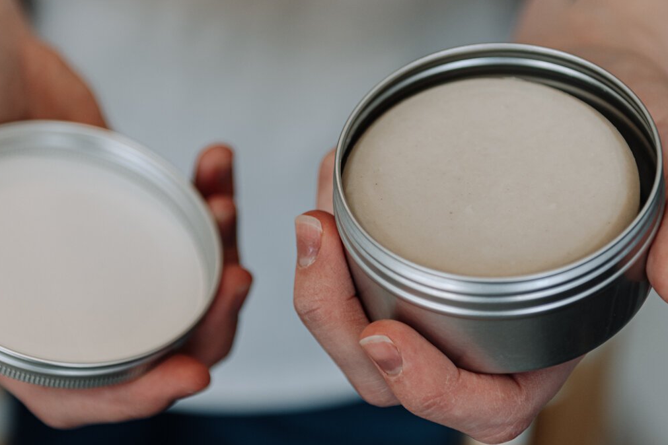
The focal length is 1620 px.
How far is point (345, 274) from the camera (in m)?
0.43
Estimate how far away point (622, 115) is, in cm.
44.8
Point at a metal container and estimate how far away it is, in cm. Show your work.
Position in the image: (513, 300)
Edges: (497, 370), (526, 47)
Size in pixels = √((526 − 497)² + (370 − 47)²) = 324 px
True size ≈ 8.3 cm
Depth = focal length × true size / size in pixels = 1620 × 8.3 / 324 = 41.5 cm
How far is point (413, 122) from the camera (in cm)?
45.5
